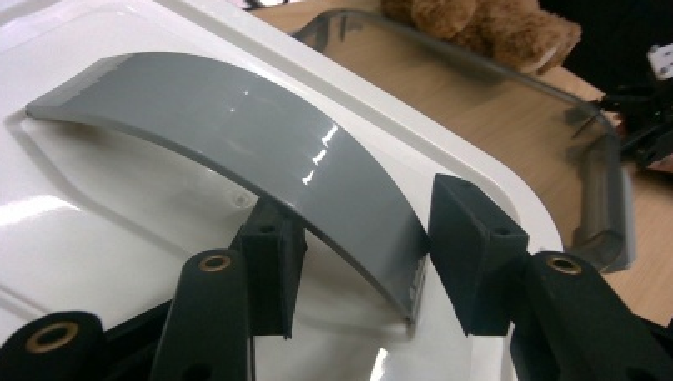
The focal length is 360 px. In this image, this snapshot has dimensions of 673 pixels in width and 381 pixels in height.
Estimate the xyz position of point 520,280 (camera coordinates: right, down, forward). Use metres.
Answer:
(0.040, 0.020, 0.079)

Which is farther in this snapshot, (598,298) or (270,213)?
(270,213)

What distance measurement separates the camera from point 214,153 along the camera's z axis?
0.266 ft

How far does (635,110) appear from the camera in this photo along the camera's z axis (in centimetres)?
41.3

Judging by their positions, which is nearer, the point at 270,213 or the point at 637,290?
the point at 270,213

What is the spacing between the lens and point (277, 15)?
1.763 feet

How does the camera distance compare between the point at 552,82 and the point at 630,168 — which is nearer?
the point at 630,168

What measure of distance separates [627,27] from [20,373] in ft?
4.857

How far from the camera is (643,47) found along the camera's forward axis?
1.055 meters

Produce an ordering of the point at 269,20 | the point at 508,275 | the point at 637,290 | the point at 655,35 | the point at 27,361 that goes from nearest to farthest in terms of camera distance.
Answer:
the point at 27,361 → the point at 508,275 → the point at 637,290 → the point at 269,20 → the point at 655,35

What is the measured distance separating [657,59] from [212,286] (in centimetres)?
47.7

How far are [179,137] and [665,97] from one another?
0.478 m

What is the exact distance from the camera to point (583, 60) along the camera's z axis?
1.198 m

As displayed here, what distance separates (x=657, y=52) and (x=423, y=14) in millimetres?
246

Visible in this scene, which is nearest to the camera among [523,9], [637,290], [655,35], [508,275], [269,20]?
[508,275]

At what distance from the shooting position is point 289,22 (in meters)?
0.531

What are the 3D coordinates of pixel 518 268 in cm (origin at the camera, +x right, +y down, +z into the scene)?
(4.1, 1.7, 8.0)

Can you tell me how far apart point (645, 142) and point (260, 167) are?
1.452ft

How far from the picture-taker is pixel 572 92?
0.527m

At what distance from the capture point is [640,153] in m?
0.363

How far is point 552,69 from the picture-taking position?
559mm

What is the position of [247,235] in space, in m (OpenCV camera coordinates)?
(-0.019, 0.009, 0.075)
